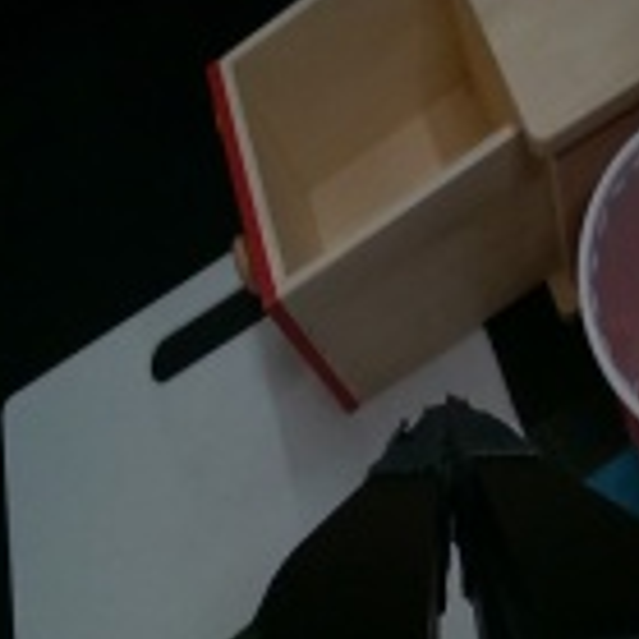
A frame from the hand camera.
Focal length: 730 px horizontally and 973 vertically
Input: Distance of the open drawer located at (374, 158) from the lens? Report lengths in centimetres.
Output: 41 centimetres
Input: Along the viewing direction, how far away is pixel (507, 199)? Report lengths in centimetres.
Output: 30 centimetres
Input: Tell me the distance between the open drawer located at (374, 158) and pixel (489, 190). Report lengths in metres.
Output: 0.13 metres
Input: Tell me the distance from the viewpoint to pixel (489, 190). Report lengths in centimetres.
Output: 29 centimetres
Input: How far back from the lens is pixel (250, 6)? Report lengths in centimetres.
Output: 51 centimetres
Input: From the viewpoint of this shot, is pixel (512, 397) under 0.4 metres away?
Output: yep
